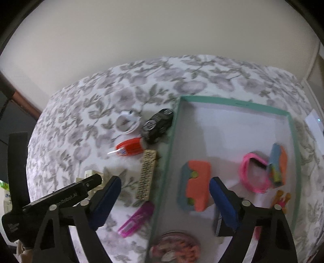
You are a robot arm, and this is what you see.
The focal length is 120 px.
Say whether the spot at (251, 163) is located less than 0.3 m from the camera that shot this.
yes

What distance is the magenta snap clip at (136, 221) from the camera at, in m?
Somewhere near 0.159 m.

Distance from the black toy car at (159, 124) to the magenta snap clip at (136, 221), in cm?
About 16.0 cm, straight-line.

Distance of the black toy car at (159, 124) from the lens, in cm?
Somewhere near 20.1 cm.

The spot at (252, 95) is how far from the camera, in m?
0.209 m or so.

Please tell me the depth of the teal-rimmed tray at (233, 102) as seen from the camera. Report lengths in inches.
About 7.3 in from the camera.

